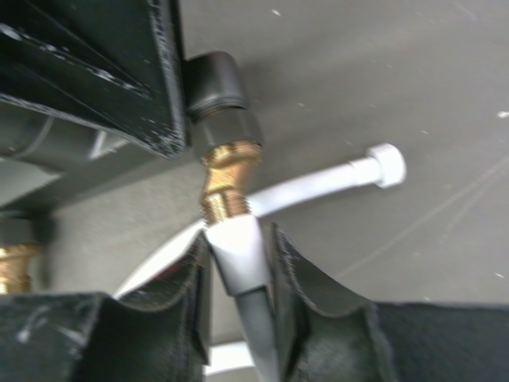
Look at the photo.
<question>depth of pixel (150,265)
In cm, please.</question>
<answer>Pixel (150,265) sits about 18.3 cm away.</answer>
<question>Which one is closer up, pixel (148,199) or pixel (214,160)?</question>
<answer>Closer: pixel (214,160)</answer>
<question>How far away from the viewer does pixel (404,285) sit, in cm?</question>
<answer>I'd say 19.4 cm.</answer>
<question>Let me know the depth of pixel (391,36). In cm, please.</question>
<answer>The camera is 20.1 cm from pixel (391,36).</answer>
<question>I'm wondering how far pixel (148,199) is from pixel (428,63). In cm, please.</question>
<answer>Roughly 20.0 cm in a straight line.</answer>
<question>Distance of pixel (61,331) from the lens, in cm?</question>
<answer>Close to 3.0 cm.</answer>
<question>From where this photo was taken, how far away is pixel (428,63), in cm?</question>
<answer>Around 20.0 cm.</answer>
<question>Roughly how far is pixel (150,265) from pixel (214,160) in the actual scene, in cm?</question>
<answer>approx 9.2 cm</answer>
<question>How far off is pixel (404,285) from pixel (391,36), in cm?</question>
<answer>It comes to 16.0 cm.</answer>
